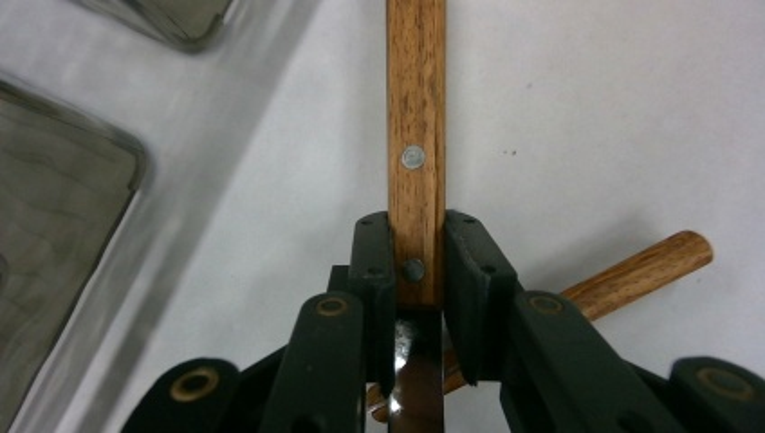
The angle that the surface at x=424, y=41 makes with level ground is 6 degrees.
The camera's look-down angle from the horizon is 86 degrees.
